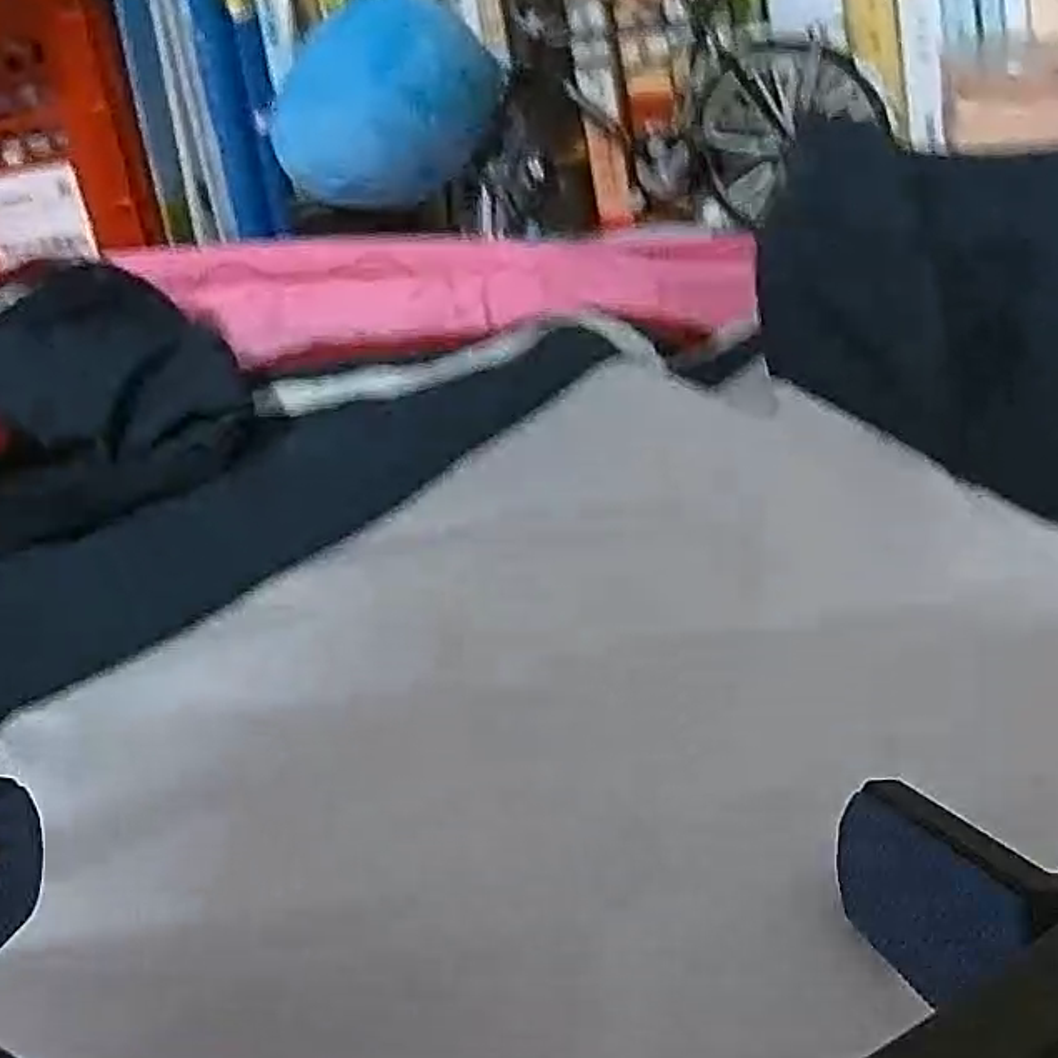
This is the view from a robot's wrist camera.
I need the model bicycle at the blue plush ball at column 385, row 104. Do I move it left or right in the picture?
(a) right
(b) left
-> b
Is the width of the blue plush ball larger than 5 inches?
(a) No
(b) Yes
-> a
